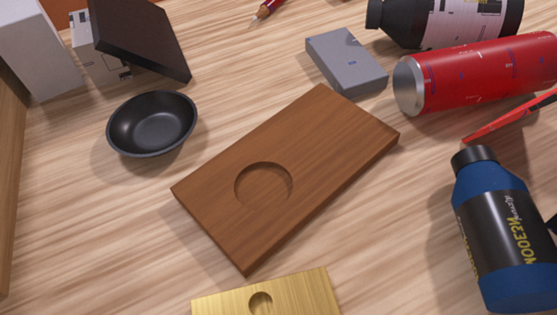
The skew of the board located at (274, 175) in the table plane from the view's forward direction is 52°.
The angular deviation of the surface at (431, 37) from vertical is 3°.
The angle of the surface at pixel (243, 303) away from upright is 90°.
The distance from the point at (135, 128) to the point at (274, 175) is 6 in.
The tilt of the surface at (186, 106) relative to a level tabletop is 52°.
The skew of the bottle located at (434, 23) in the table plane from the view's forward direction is 76°.
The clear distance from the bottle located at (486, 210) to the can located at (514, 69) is 2 in.
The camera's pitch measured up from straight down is 37°.
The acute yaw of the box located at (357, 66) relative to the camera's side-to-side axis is 69°.
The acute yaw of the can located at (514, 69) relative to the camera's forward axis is 82°.
